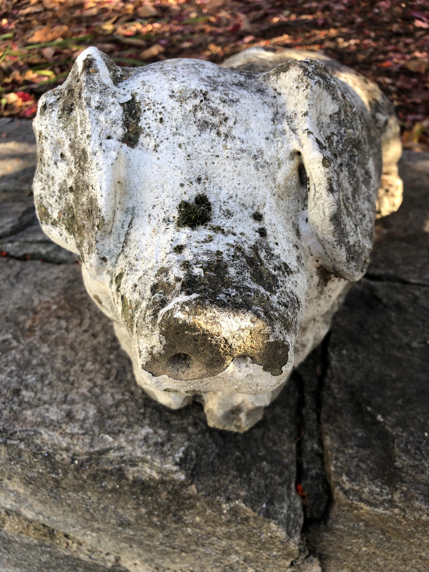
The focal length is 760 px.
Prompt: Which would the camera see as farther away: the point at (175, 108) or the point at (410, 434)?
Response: The point at (410, 434).

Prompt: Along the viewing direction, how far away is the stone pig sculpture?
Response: 50.8 cm.

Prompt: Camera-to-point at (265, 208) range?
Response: 51.9 cm.

